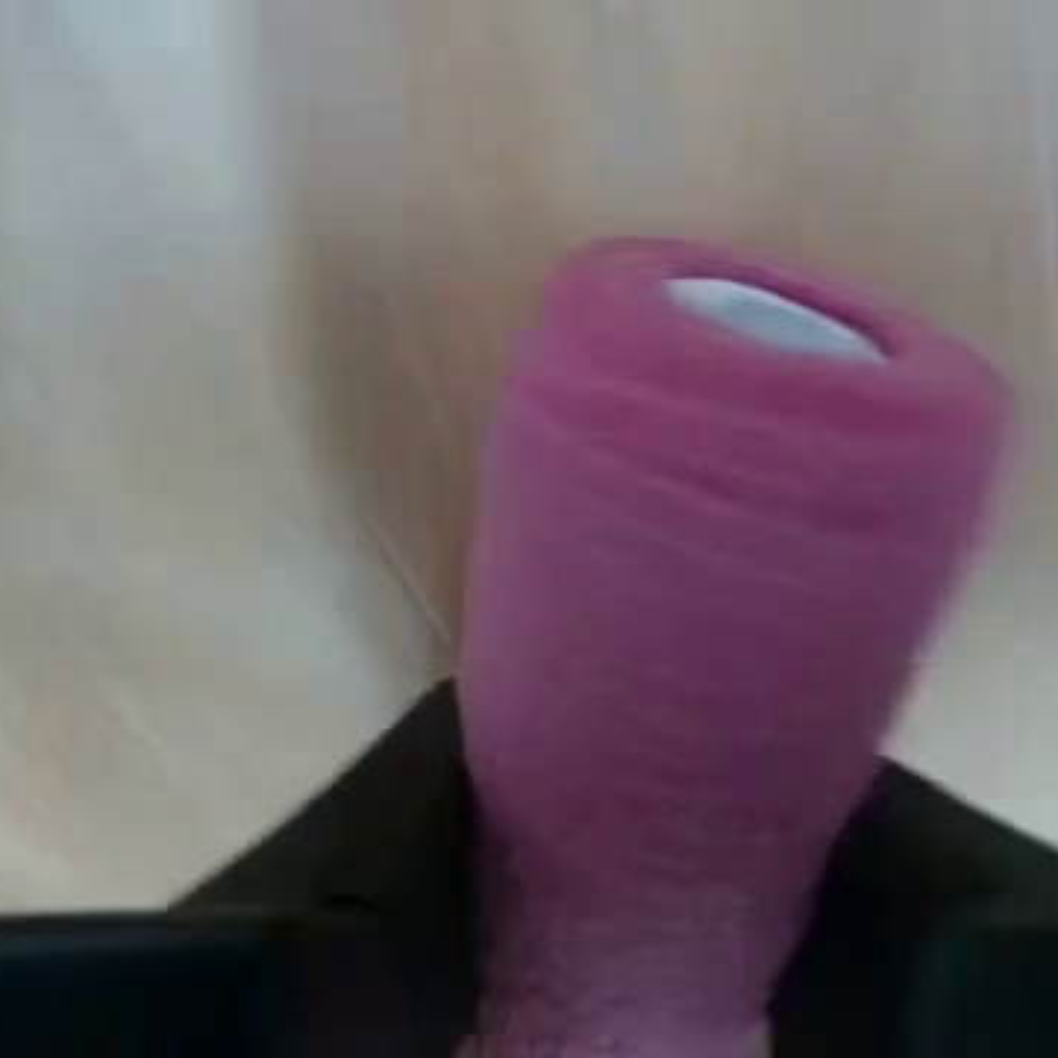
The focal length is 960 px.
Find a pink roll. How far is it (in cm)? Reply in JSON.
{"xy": [742, 480], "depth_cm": 6.8}
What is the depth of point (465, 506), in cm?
10.3
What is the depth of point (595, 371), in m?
0.072
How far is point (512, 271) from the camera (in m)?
0.091
